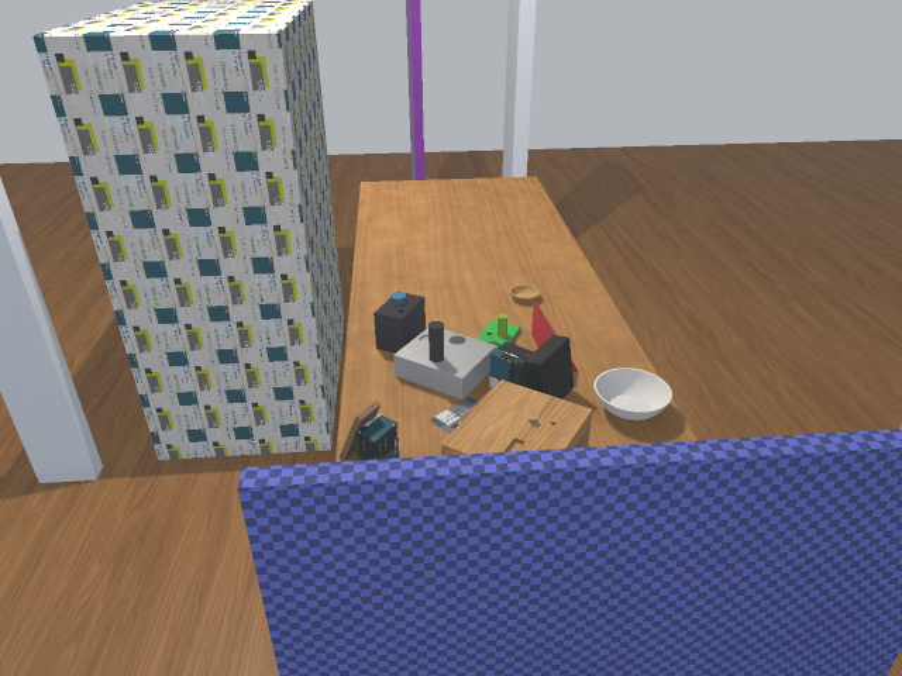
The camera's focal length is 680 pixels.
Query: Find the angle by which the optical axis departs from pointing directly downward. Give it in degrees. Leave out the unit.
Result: 59
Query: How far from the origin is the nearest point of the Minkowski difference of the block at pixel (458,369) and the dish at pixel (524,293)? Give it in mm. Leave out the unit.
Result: 216
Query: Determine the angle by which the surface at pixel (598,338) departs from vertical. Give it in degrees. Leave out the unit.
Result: 90
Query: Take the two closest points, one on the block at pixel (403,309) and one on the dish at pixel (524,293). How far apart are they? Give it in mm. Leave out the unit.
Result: 203
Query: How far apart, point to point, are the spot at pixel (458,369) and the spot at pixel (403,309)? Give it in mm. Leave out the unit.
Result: 172
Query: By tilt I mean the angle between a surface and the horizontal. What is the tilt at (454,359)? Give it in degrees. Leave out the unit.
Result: 0
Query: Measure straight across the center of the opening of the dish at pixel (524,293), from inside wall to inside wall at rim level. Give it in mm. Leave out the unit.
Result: 54
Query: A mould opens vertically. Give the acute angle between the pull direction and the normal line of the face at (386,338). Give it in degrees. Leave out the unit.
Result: 90
